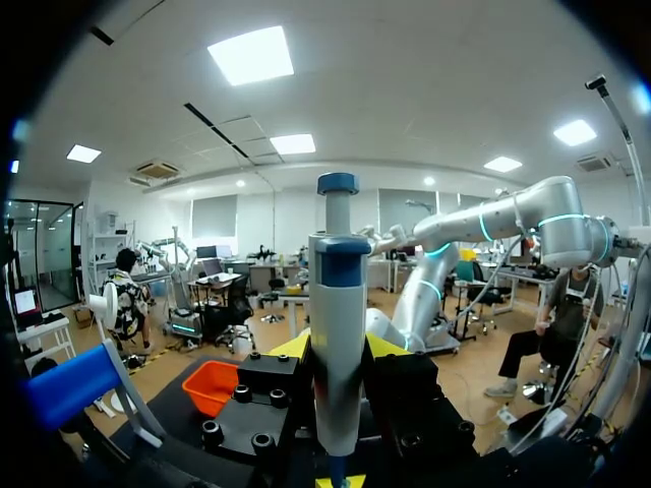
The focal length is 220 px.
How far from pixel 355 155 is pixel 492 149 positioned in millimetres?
2316

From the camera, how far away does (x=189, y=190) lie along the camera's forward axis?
4.098 metres

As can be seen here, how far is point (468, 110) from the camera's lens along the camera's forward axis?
5.398 ft

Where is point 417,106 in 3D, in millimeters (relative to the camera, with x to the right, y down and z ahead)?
(885, -1607, 1808)

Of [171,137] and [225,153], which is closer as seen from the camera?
[171,137]

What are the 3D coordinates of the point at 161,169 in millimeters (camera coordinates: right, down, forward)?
(-3080, -1511, 2658)

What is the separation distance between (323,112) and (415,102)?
40.17 inches

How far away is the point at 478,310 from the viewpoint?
2.929m

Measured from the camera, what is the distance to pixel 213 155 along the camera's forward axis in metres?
2.769

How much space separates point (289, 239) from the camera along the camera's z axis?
5.047 m

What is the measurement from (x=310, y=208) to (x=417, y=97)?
369.9 cm

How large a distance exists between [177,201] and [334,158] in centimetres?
452.6

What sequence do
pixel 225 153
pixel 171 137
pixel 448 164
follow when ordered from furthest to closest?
pixel 448 164
pixel 225 153
pixel 171 137

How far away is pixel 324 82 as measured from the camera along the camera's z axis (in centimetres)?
152.1

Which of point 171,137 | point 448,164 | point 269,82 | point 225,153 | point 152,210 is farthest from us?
point 152,210

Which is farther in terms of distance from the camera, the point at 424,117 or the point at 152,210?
the point at 152,210

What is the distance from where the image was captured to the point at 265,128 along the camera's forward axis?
2.295 meters

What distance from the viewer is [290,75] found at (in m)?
1.380

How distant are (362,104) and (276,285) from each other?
2722 mm

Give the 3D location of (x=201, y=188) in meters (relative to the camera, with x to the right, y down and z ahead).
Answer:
(-3.078, -1.523, 4.120)

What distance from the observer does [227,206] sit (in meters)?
5.090

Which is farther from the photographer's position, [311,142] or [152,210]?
[152,210]

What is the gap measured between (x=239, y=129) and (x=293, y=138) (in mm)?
749
